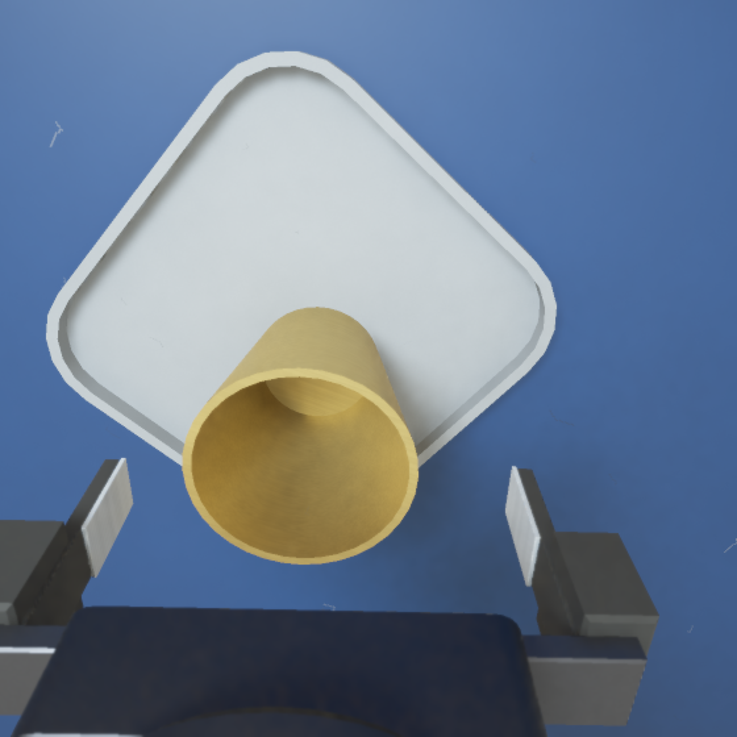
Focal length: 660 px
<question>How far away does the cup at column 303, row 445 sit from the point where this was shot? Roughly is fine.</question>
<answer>0.29 m.</answer>
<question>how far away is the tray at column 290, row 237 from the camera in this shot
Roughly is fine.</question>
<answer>0.27 m.</answer>
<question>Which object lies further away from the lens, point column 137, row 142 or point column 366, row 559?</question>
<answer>Point column 366, row 559.</answer>
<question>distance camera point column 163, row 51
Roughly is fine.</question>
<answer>0.25 m.</answer>
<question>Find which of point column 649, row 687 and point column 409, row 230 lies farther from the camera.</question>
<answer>Point column 649, row 687.</answer>
